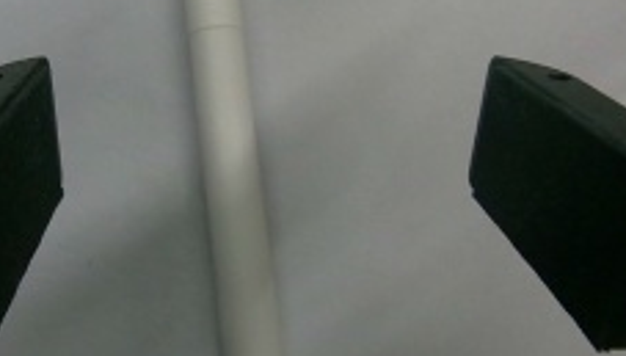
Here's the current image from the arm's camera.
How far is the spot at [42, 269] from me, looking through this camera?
about 13.2 cm
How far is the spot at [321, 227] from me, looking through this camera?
about 14.5 cm
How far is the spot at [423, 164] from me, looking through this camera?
about 15.1 cm
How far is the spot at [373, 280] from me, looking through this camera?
about 14.7 cm
